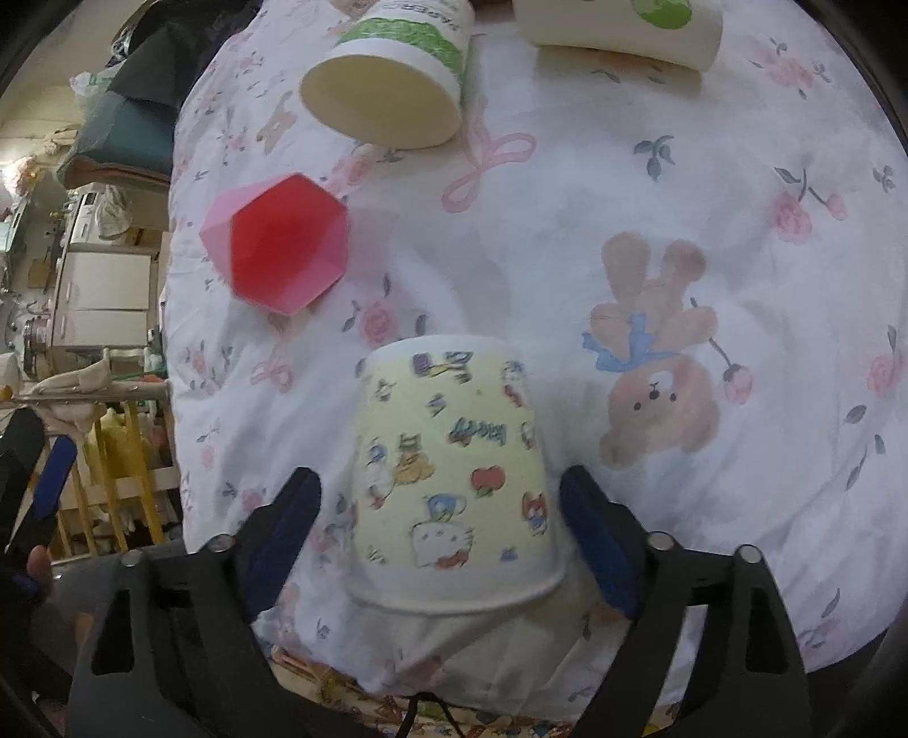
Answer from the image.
<question>What would you say the width of the cartoon-print paper cup at (455, 506) is? Reply in plain English.</question>
<answer>The breadth of the cartoon-print paper cup at (455, 506) is about 2.1 inches.</answer>
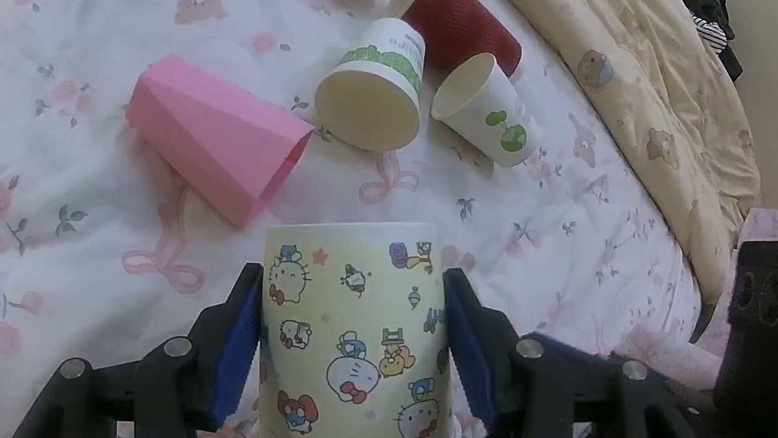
<question>What would you say the width of the green-print cup at (368, 97) is? Reply in plain English.</question>
<answer>The breadth of the green-print cup at (368, 97) is about 2.5 inches.</answer>
